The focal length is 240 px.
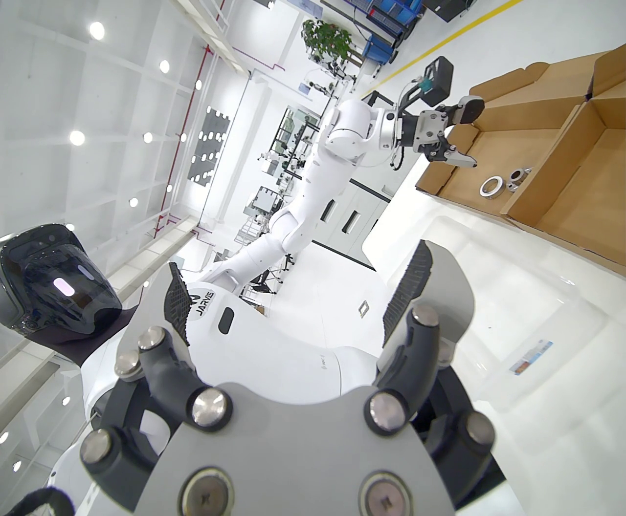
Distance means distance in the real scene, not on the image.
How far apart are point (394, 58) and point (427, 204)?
5.204 metres

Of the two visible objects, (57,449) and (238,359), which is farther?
(57,449)

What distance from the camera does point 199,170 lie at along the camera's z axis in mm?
5787

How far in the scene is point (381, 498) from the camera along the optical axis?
0.044 meters

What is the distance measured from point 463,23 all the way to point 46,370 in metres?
7.232

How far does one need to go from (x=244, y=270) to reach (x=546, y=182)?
0.631 m

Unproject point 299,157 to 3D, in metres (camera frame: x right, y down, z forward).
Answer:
(-0.038, -1.674, 4.190)

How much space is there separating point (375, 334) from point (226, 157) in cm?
538.3

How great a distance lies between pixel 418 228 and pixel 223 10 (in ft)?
20.587

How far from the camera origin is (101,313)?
42.8 centimetres

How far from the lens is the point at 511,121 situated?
1.580 feet

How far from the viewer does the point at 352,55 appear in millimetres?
4395

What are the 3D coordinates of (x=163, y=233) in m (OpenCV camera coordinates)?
(-3.448, -0.446, 5.915)

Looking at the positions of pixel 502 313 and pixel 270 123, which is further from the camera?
pixel 270 123

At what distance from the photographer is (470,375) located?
38.4 cm

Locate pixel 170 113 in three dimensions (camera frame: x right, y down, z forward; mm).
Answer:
(-2572, -2733, 4568)

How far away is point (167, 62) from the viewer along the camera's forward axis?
3912mm

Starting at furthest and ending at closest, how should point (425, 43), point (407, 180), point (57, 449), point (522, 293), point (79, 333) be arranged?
point (57, 449), point (425, 43), point (407, 180), point (79, 333), point (522, 293)

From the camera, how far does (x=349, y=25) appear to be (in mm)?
4189

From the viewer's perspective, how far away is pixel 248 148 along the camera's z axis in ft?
18.611

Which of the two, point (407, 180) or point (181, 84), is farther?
point (181, 84)

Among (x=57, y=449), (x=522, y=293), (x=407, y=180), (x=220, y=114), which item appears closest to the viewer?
(x=522, y=293)

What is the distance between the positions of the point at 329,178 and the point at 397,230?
0.387 metres
